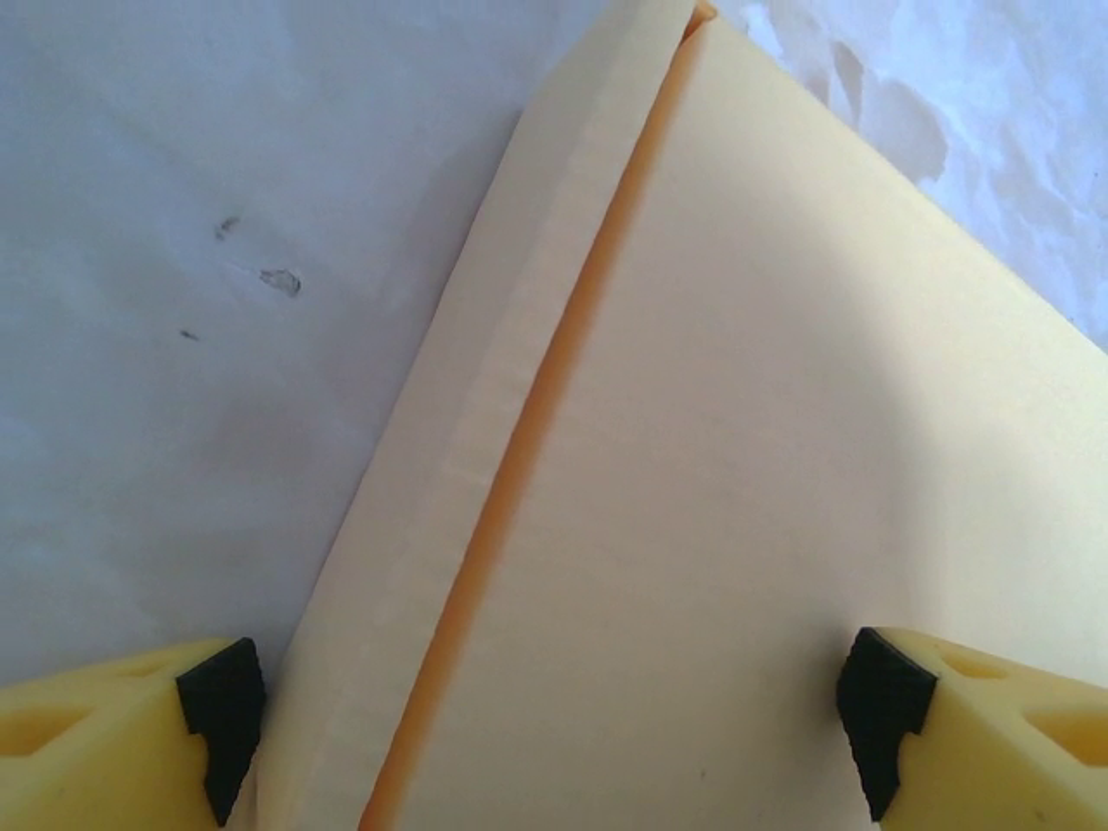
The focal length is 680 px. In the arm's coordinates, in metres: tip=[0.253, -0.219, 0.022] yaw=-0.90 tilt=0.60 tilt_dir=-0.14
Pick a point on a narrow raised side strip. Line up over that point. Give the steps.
Narrow raised side strip: at (502, 416)
Spot straight below the gripper: (548, 669)
Gap right in the picture ≈ -0.014 m
Gap up in the picture ≈ 0.037 m
Picture right, in the arm's axes = (cos(yaw), sin(yaw)) = (cos(-0.90), sin(-0.90)) = (0.622, -0.783)
Picture up, in the arm's axes = (-sin(yaw), cos(yaw)) = (0.783, 0.622)
Move = gap right · picture right + gap up · picture up = -0.014 · (0.622, -0.783) + 0.037 · (0.783, 0.622) = (0.020, 0.034) m
Goal = tip + move = (0.253, -0.219) + (0.020, 0.034) = (0.273, -0.185) m
Distance to move = √(0.020² + 0.034²) = 0.039 m
Lined up before the move (within 0.02 m)? 0.039 ≥ 0.02, so no
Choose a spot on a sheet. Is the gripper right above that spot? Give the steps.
Sheet: at (779, 485)
Spot straight below the gripper: (548, 669)
Gap right in the picture ≈ 0.024 m
Gap up in the picture ≈ 0.027 m
Picture right, in the arm's axes = (cos(yaw), sin(yaw)) = (cos(-0.90), sin(-0.90)) = (0.622, -0.783)
Picture up, in the arm's axes = (-sin(yaw), cos(yaw)) = (0.783, 0.622)
Move = gap right · picture right + gap up · picture up = 0.024 · (0.622, -0.783) + 0.027 · (0.783, 0.622) = (0.036, -0.002) m
Goal = tip + move = (0.253, -0.219) + (0.036, -0.002) = (0.289, -0.221) m
Distance to move = √(0.036² + (-0.002)²) = 0.036 m
Lined up (within 0.02 m)? 0.036 ≥ 0.02, so no
